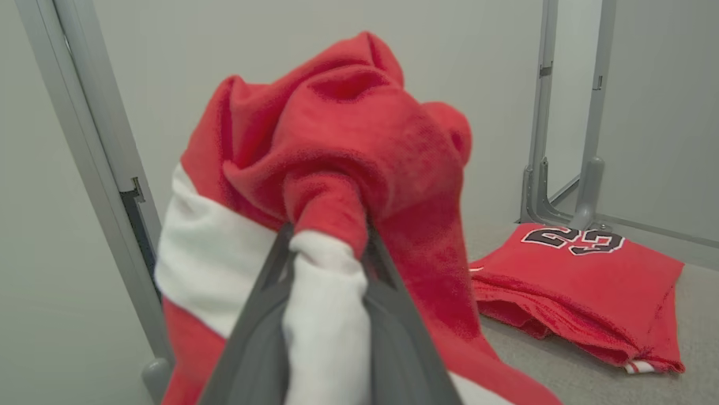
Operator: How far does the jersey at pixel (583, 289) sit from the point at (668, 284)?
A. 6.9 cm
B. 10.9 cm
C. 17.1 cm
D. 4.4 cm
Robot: B. 10.9 cm
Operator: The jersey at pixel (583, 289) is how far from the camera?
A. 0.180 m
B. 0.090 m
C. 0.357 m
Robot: C. 0.357 m
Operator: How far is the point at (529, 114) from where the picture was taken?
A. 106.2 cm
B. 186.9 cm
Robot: A. 106.2 cm
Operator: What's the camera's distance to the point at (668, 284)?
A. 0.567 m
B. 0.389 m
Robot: B. 0.389 m
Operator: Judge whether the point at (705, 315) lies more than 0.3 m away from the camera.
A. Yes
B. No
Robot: A. Yes
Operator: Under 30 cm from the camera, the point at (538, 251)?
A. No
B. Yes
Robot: A. No
